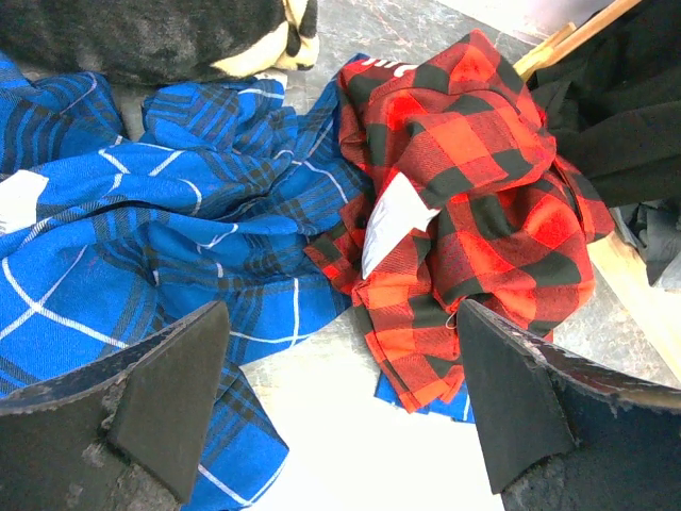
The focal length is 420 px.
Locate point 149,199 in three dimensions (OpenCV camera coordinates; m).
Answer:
(-0.111, -0.031, 0.233)

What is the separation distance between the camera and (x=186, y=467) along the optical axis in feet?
0.354

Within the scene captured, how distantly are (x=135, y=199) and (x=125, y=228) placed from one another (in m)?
0.017

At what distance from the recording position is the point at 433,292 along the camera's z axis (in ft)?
1.127

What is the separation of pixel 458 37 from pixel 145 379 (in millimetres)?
635

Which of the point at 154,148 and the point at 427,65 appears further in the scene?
the point at 427,65

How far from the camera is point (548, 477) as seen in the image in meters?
0.081

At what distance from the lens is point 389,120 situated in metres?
0.351

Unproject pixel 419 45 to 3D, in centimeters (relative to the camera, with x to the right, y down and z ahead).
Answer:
(9.6, -27.8, 54.7)

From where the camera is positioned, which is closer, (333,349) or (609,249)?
(333,349)

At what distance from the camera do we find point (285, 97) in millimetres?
431

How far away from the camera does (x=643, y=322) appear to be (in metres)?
0.603

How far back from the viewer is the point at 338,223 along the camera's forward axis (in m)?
0.373

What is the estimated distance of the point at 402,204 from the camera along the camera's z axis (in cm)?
30.1

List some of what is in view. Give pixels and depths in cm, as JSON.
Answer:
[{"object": "blue plaid shirt", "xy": [161, 213], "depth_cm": 22.9}]

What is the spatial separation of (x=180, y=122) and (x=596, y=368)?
30.1cm

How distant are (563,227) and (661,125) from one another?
0.140 meters

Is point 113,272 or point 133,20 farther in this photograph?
point 133,20
